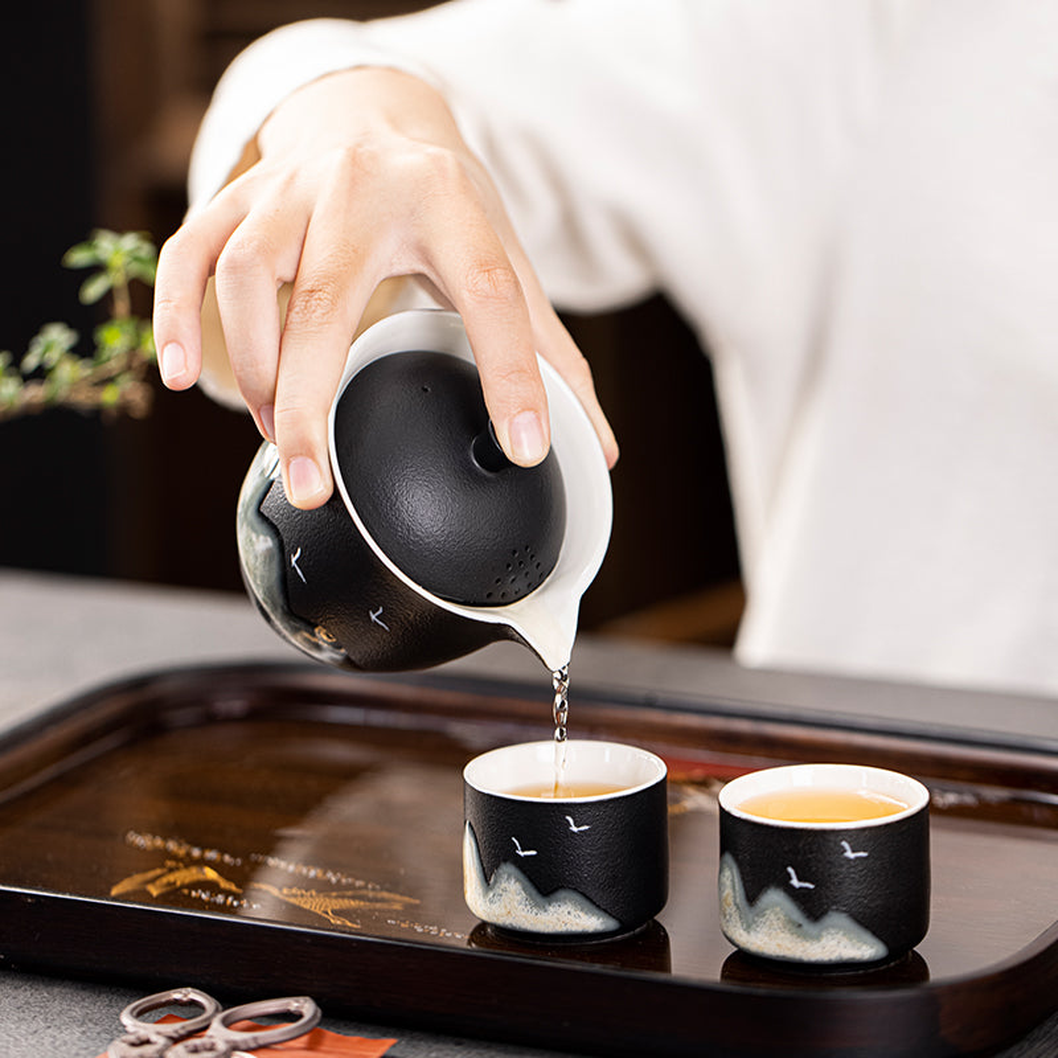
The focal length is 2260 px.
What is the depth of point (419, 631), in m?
0.63
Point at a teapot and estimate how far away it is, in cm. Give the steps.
Position in the image: (427, 516)
Opposite edges: (245, 582), (602, 452)
Apparent span = √((602 − 245)² + (582 − 452)²) = 380 px
True span ≈ 10.7 cm
Distance = focal length × true span ÷ apparent span = 2260 × 10.7 ÷ 380 = 63.6 cm
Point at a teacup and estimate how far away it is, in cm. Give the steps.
Position in the image: (825, 865)
Opposite edges: (720, 849), (929, 876)
Apparent span = √((929 − 720)² + (876 − 849)²) = 211 px
True span ≈ 5.5 cm
Distance = focal length × true span ÷ apparent span = 2260 × 5.5 ÷ 211 = 58.9 cm
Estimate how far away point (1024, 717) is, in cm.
87.2
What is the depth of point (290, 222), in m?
0.66
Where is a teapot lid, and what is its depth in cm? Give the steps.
Position in the image: (446, 482)
Opposite edges: (361, 368), (528, 593)
Apparent span = √((528 − 361)² + (593 − 368)²) = 280 px
True span ≈ 7.8 cm
Distance = focal length × true span ÷ apparent span = 2260 × 7.8 ÷ 280 = 63.0 cm
